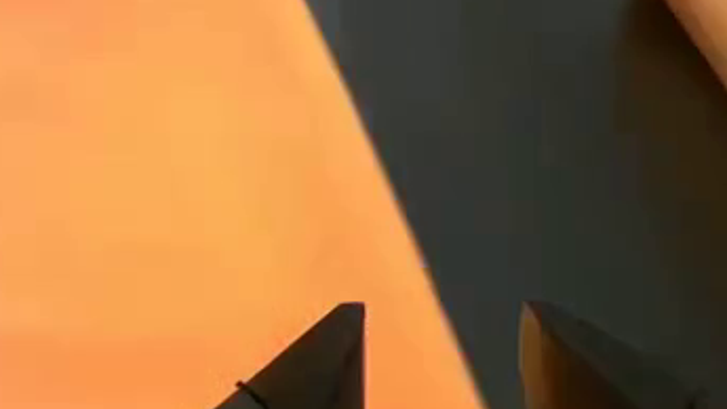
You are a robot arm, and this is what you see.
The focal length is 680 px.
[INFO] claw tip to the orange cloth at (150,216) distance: 5.6 in
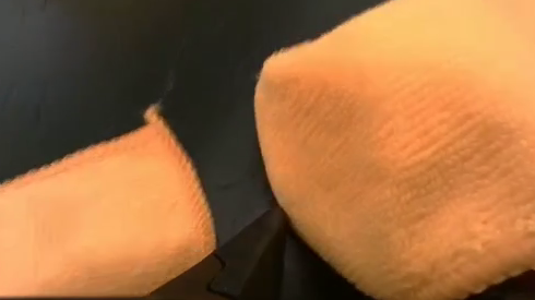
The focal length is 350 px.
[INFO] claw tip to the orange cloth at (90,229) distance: 3.0 in
